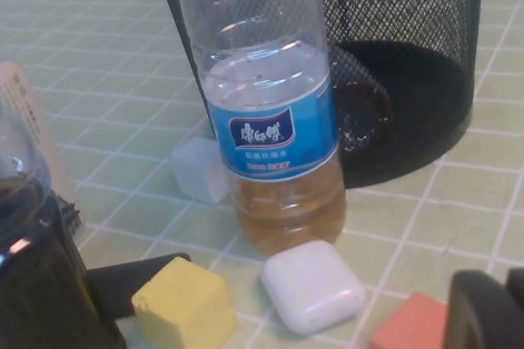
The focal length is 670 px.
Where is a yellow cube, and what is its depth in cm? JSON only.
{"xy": [186, 316], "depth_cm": 36.5}
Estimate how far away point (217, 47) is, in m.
0.34
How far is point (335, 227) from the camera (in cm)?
43.1
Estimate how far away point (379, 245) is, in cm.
44.8
